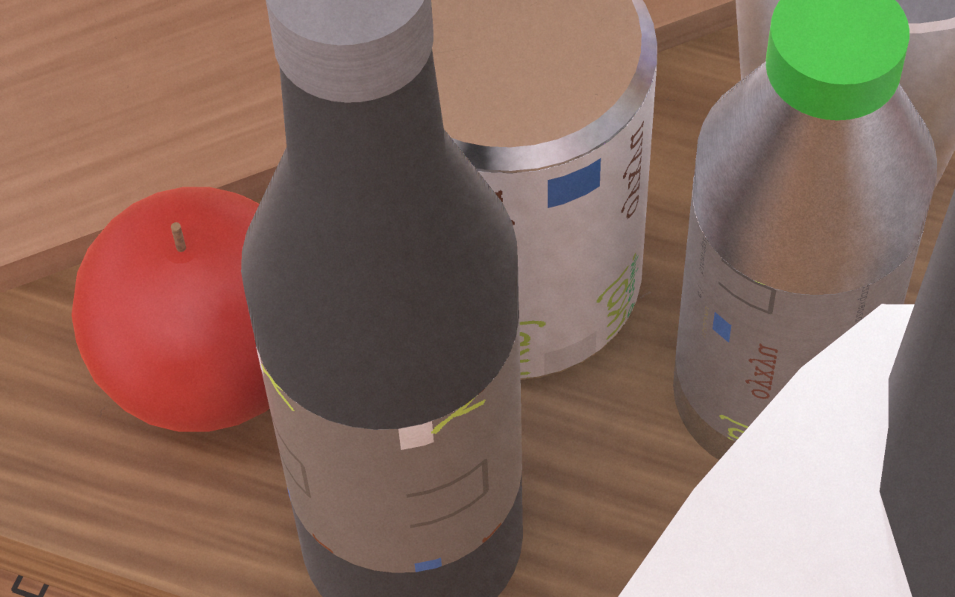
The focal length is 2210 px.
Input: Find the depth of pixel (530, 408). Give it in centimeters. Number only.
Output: 61.4
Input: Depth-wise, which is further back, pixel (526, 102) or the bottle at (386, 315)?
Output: pixel (526, 102)
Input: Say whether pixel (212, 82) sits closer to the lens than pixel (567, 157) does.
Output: nope
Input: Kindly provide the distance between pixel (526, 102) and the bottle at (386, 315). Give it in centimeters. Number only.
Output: 10.1
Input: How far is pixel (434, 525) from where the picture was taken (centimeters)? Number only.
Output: 52.5
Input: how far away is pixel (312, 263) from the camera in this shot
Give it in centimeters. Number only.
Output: 44.7
